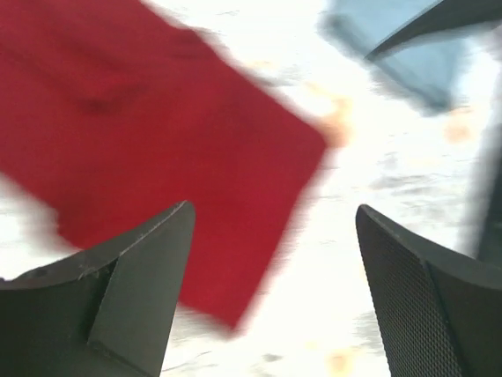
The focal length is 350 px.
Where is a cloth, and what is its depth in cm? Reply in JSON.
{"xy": [128, 121], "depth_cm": 31.6}
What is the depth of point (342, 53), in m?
0.46
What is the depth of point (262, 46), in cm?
40.8
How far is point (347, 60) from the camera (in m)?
0.46
